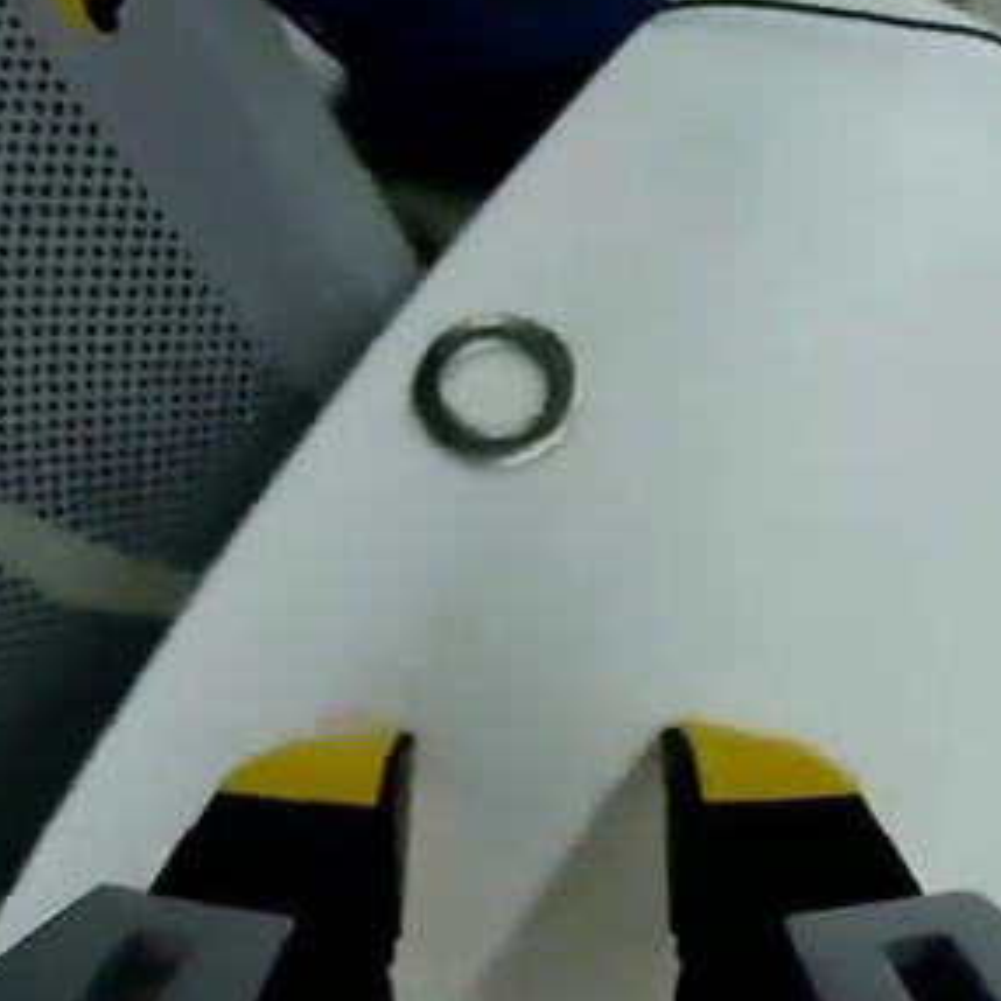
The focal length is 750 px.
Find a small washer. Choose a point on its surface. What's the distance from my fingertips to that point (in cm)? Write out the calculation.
Where the fingertips would meet: at (529, 748), depth ≈ 12.5 cm
Small washer: at (526, 337), depth ≈ 16.5 cm
Forward = object depth − fingertip depth = 16.5 − 12.5 = 4.0 cm
Right of the fingertips ≈ 0.0 cm
Down from the fingertips ≈ -7.8 cm
Distance = √(forward² + right² + down²) = √(4.0² + 0.0² + (-7.8)²) = 8.8 cm
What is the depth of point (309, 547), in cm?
14.6
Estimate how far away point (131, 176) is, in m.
0.14
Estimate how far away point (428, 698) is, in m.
0.13
